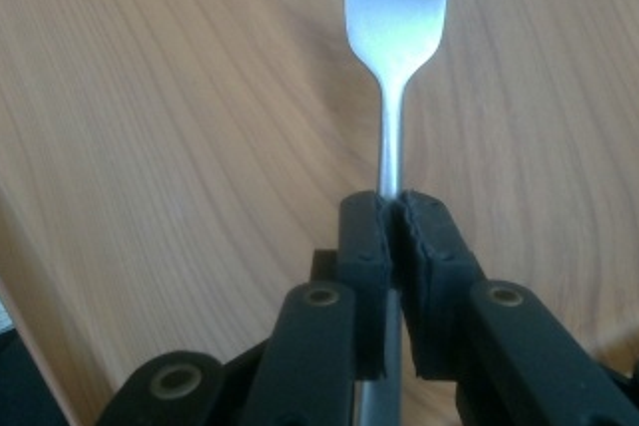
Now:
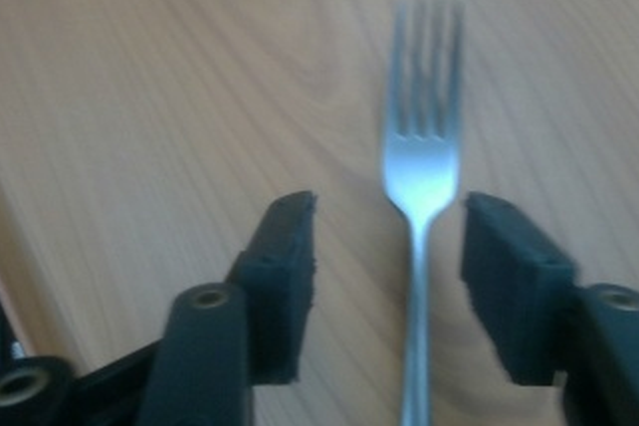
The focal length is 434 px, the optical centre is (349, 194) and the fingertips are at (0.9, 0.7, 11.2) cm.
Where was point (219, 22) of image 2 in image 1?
out of view
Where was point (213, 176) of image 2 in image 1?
[145, 7]
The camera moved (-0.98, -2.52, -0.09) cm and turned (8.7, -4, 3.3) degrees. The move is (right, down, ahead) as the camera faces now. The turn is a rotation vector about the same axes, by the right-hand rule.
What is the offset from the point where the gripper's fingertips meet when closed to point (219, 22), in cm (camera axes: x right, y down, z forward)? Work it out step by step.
Same point in image 1: out of view, so can't triangulate
Depth ≈ 15.0 cm
Right of the camera = (x - centre x) * depth / focal length = (219 - 349) * 15.0 / 434 = -4.5 cm
Down from the camera = (y - centre y) * depth / focal length = (22 - 194) * 15.0 / 434 = -5.9 cm
Offset = (right, down, depth) - fingertips = (-4.5, -5.9, 15.0) - (0.9, 0.7, 11.2) = (-5.4, -6.6, 3.8) cm
Between the fingers? no
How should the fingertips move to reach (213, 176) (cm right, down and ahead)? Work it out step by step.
Same point in image 1: (145, 7)
Lens distortion: small
With the camera's turn undone = (145, 7) rotated by (-8.7, 4, -3.3) degrees = (182, 95)
Parallax in y = 95 - 176 = -81 px
Pixels from centre = 95 - 194 = -99 px
Depth = (focal length * move down - pixels from centre * move ahead) / parallax = (434 * (-2.52) - (-99) * (-0.09)) / (-81) = (-1093.68 - 8.91) / (-81) = -1102.59 / (-81) = 13.6 cm
Right of the camera = (x - centre x) * depth / focal length = (213 - 349) * 13.6 / 434 = -4.3 cm
Down from the camera = (y - centre y) * depth / focal length = (176 - 194) * 13.6 / 434 = -0.6 cm
Offset = (right, down, depth) - fingertips = (-4.3, -0.6, 13.6) - (0.9, 0.7, 11.2) = (-5.2, -1.3, 2.4) cm
Between the fingers? no
